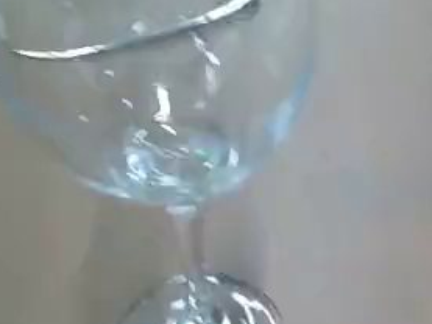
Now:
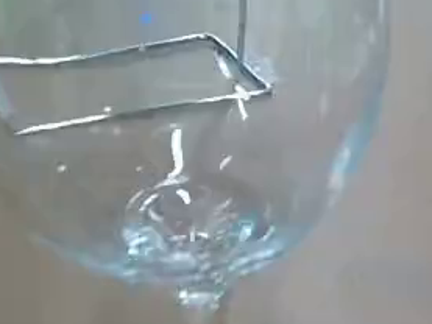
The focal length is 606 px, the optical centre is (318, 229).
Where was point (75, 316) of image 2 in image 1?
[78, 213]
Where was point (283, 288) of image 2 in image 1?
[256, 193]
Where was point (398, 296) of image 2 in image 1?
[354, 202]
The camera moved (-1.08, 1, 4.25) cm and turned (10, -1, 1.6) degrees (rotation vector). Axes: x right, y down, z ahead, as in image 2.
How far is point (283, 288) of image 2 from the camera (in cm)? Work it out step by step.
Same point in image 1: (256, 193)
Lens distortion: small
Without the rotation = (256, 193) rotated by (-10, 1, -1.6) degrees = (267, 301)
Disparity in x = 267 - 283 = -16 px
Pixels from centre = 267 - 318 = -51 px
Depth = (focal length * move right - pixels from centre * move ahead) / disparity = (606 * (-1.08) - (-51) * 4.25) / (-16) = (-654.48 - (-216.75)) / (-16) = -437.73 / (-16) = 27.4 cm
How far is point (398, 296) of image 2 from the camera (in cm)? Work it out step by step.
Same point in image 1: (354, 202)
Lens distortion: small
Without the rotation = (354, 202) rotated by (-10, 1, -1.6) degrees = (366, 307)
Disparity in x = 366 - 398 = -32 px
Pixels from centre = 366 - 318 = 48 px
Depth = (focal length * move right - pixels from centre * move ahead) / disparity = (606 * (-1.08) - 48 * 4.25) / (-32) = (-654.48 - 204) / (-32) = -858.48 / (-32) = 26.8 cm
